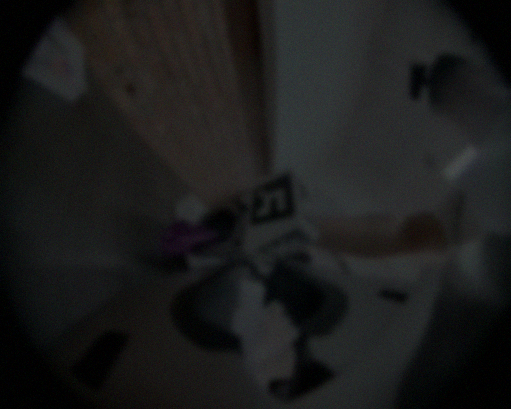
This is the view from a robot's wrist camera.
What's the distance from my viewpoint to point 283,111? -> about 25 inches
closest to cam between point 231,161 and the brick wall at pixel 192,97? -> the brick wall at pixel 192,97
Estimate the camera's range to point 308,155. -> about 53 inches
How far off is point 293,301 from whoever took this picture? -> about 3 inches
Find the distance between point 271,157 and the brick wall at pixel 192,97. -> about 29 inches
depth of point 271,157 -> about 39 inches
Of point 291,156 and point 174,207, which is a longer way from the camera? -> point 291,156
